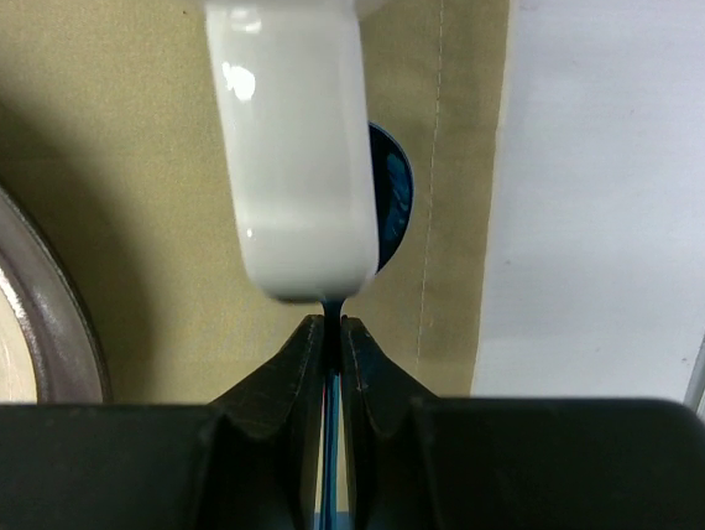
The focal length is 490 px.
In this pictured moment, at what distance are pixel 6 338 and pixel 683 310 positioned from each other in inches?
9.07

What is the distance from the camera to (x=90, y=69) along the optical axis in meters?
0.127

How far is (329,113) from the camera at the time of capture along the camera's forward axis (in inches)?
4.31

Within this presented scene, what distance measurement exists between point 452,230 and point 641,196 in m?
0.065

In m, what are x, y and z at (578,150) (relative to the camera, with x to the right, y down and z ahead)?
(0.071, -0.036, 0.155)

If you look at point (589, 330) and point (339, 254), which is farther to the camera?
point (589, 330)

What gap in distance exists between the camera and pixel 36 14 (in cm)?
12.1

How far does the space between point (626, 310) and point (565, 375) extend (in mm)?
32

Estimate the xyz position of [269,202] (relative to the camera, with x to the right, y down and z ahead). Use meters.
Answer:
(-0.020, -0.015, 0.115)

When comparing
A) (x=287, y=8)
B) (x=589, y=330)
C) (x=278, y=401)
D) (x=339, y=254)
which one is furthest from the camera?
(x=589, y=330)

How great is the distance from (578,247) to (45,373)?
0.175 metres

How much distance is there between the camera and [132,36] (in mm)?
126

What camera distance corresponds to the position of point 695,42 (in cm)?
14.7

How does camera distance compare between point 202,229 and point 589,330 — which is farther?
point 589,330

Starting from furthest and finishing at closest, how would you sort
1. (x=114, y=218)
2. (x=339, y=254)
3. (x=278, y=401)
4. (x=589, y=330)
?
(x=589, y=330)
(x=114, y=218)
(x=339, y=254)
(x=278, y=401)

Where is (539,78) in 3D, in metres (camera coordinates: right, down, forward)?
(0.056, -0.055, 0.146)

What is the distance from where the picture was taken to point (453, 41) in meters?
0.136

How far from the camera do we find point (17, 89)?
12.7 centimetres

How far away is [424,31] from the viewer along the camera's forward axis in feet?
0.439

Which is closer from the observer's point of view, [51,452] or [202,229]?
[51,452]

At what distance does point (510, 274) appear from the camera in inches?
6.59

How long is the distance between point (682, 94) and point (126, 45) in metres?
0.164

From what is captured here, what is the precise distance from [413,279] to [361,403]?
8.3 cm
